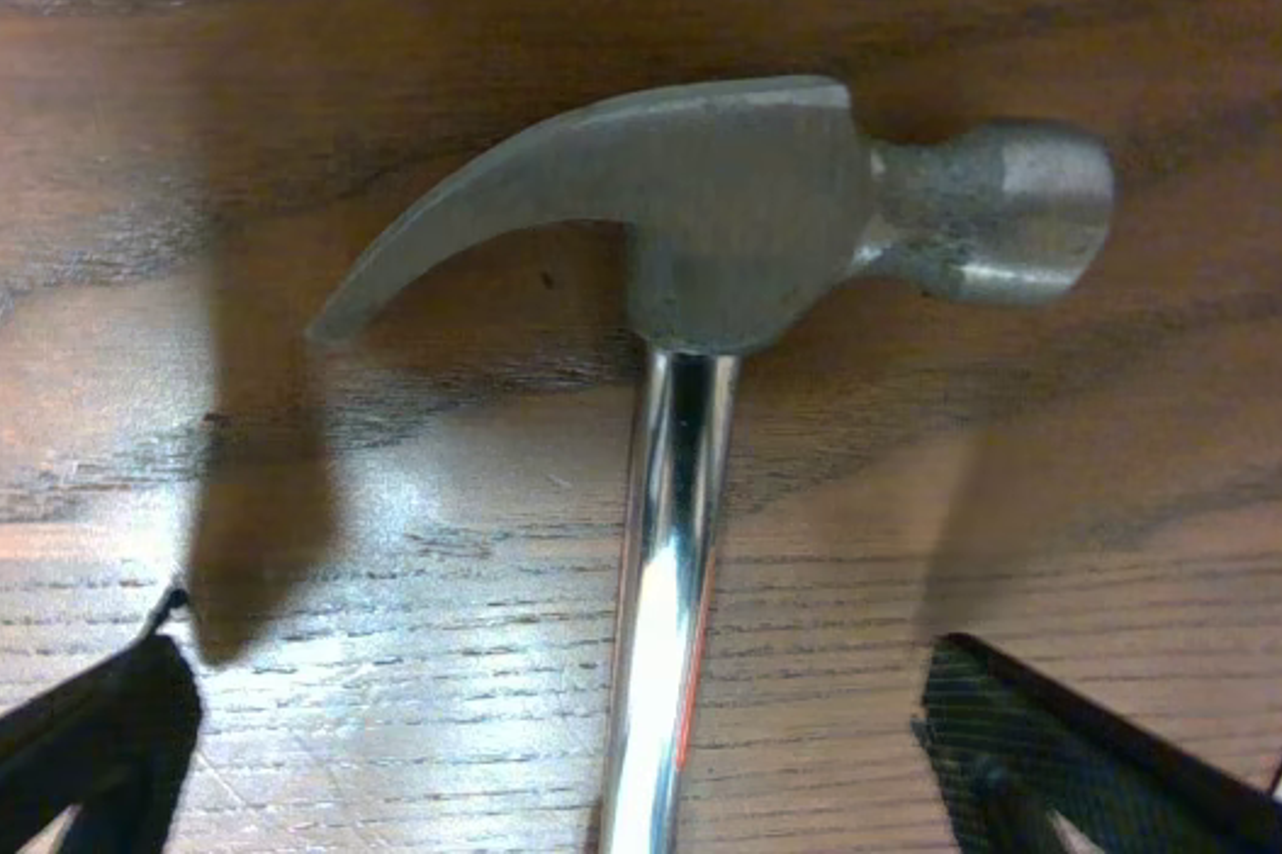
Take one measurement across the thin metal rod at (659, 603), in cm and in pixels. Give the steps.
Real size ≈ 1.0 cm
Edge pixels: (620, 599), (707, 609)
Size in pixels = √((707 - 620)² + (609 - 599)²) = 88 px
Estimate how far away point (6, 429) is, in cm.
8.9
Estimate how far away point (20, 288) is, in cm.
8.2
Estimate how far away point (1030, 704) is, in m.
0.077
